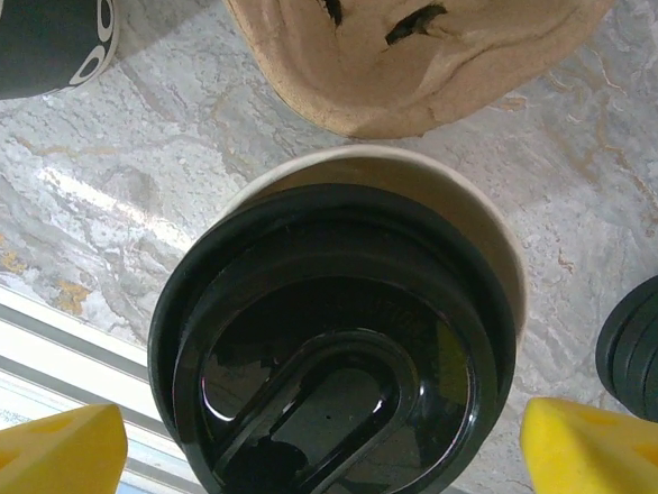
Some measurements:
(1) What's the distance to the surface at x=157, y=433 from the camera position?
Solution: 9.8 in
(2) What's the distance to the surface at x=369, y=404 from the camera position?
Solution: 3.7 in
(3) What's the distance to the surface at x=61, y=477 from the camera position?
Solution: 2.8 in
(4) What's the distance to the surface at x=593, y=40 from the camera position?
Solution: 7.9 in
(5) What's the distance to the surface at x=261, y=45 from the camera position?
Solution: 4.5 in
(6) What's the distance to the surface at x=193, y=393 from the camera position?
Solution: 3.6 in
